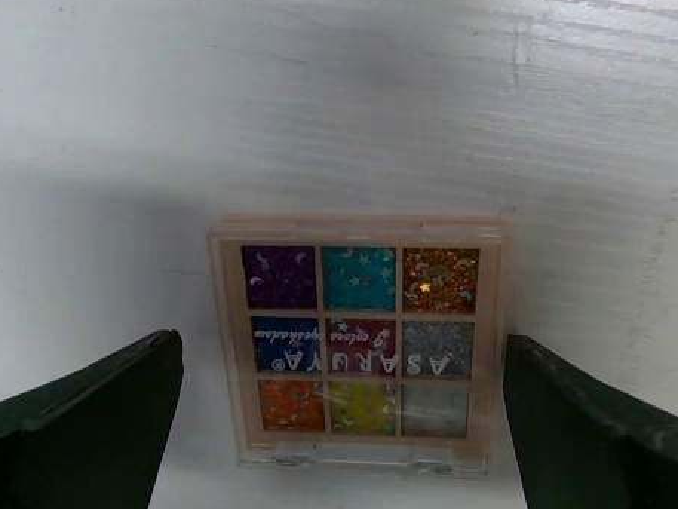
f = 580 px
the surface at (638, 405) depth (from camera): 9.3 cm.
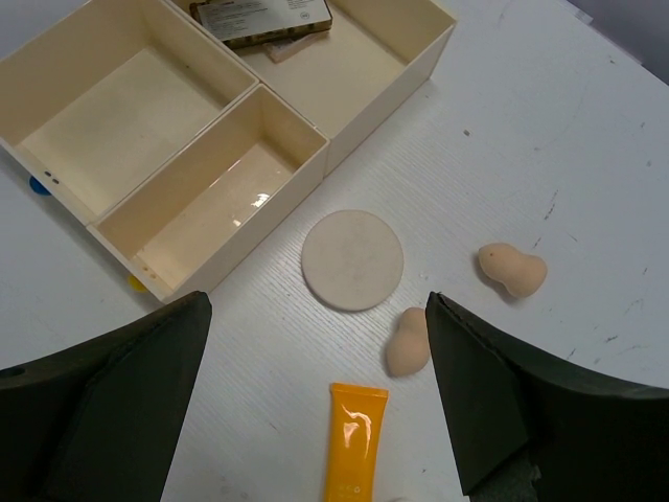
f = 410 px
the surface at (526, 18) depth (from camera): 45.7 cm.
